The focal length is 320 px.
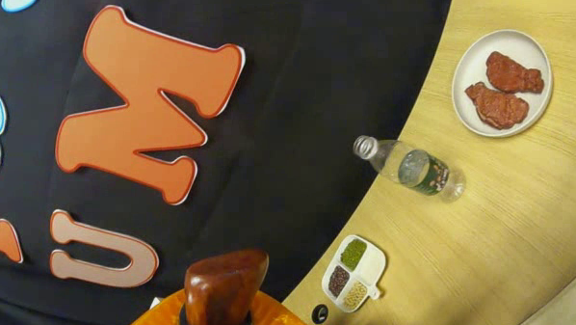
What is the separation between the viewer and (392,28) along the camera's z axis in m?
0.585

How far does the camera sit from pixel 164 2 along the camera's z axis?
0.446 metres

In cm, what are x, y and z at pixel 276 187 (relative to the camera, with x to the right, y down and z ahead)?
(-2.3, 6.1, 66.4)

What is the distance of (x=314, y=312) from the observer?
2.275ft

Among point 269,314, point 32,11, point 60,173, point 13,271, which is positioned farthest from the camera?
point 13,271

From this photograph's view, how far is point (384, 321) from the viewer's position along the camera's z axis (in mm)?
499

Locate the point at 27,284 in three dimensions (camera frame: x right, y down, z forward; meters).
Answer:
(-0.760, 0.453, 0.624)

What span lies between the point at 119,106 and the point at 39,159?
236mm

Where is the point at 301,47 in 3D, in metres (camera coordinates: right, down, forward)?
(0.034, -0.245, 0.554)

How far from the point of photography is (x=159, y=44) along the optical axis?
0.474m

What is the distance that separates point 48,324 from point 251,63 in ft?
3.459

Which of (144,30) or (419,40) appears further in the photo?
(419,40)

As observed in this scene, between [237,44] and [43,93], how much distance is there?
39.5 centimetres

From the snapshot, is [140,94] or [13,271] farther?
[13,271]

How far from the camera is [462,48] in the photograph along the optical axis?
0.526 meters

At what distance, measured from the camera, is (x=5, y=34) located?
362 mm

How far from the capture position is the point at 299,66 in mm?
568

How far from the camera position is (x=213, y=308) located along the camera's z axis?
9.4cm

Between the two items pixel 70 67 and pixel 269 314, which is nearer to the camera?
pixel 269 314

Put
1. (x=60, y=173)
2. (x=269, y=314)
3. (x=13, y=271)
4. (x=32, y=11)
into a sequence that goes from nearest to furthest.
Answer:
(x=269, y=314) < (x=32, y=11) < (x=60, y=173) < (x=13, y=271)

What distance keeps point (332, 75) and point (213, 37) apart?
9.74 inches

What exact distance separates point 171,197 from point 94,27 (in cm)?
41.6

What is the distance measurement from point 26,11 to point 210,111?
0.449 m
